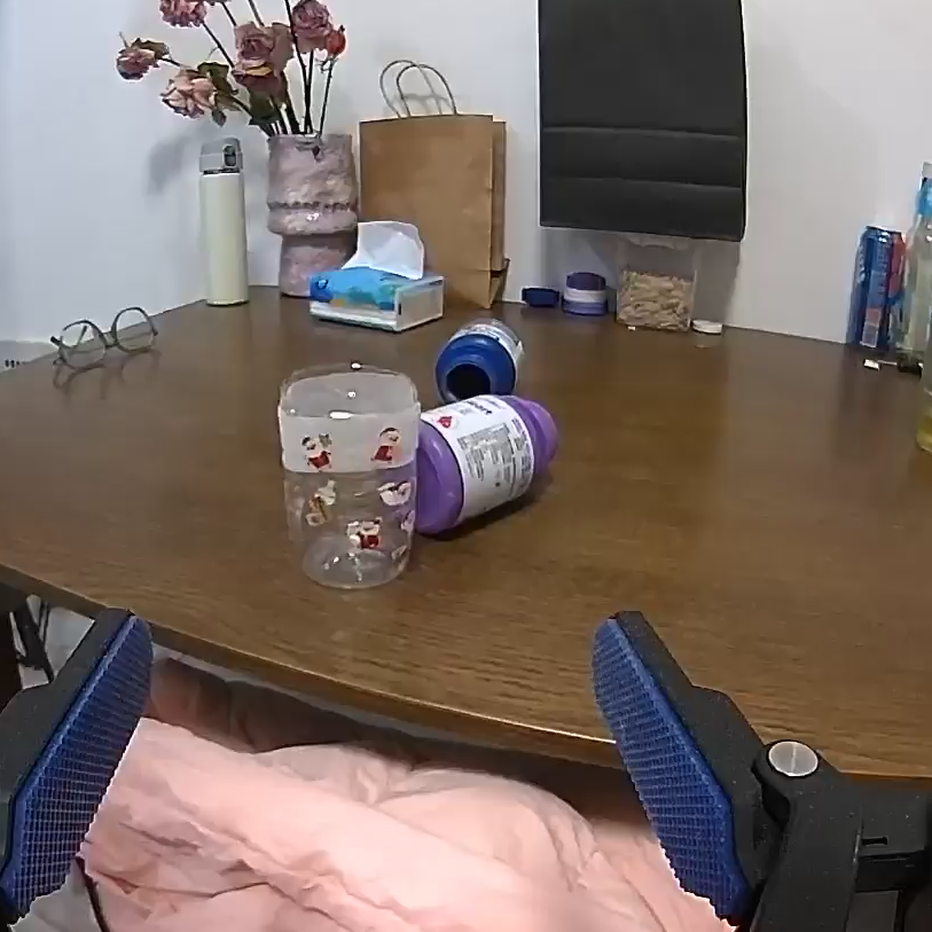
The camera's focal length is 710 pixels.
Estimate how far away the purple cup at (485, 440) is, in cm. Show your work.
True size ≈ 6.6 cm
Opposite edges: (484, 516), (487, 394)
Size in the image = √((487 − 484)² + (516 − 394)²) = 122 px
Depth = focal length × true size ÷ size in the image = 710 × 6.6 ÷ 122 = 38.4 cm
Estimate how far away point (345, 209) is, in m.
0.966
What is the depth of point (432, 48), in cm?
90.5
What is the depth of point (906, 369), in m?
0.670
